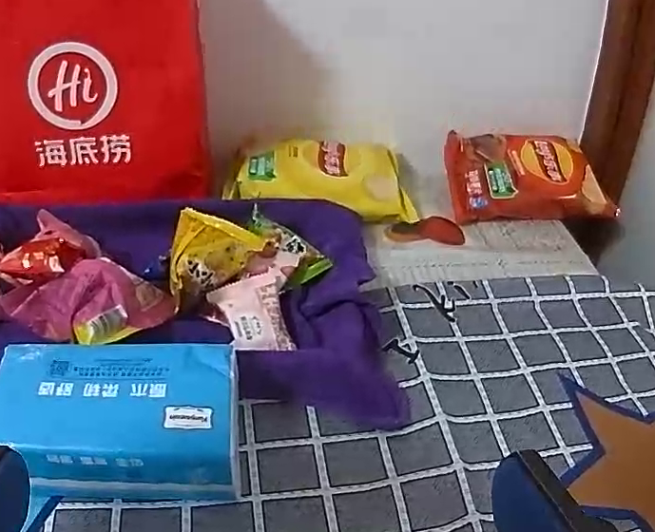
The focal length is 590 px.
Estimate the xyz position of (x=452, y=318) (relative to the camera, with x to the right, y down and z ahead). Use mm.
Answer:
(101, 42, 468)

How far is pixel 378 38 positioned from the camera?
58.6 cm

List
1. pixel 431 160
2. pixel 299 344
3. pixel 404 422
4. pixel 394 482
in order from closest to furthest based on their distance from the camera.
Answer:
pixel 394 482 < pixel 404 422 < pixel 299 344 < pixel 431 160

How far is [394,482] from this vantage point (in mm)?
344

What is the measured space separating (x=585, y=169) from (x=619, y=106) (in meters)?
0.097

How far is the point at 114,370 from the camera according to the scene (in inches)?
12.87

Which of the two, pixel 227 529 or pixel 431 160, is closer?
pixel 227 529

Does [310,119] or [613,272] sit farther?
[613,272]

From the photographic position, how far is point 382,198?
1.887 feet

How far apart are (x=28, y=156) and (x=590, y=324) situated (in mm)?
537

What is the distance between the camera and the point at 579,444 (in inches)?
14.56

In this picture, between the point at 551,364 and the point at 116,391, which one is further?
the point at 551,364

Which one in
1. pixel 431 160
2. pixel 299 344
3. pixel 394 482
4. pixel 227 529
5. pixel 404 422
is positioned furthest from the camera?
pixel 431 160

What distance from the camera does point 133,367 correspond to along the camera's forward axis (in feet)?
1.087

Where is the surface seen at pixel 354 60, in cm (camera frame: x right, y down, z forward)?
(3.1, -21.8, 59.8)

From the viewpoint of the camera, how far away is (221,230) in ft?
1.459

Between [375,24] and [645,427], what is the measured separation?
0.456 m

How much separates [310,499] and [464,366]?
0.160 metres

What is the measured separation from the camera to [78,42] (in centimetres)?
44.3

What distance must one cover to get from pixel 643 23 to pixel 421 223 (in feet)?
1.148

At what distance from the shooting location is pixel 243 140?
636 mm

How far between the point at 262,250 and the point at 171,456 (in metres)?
0.208

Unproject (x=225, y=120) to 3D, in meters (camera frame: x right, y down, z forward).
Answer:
(-0.108, -0.159, 0.619)
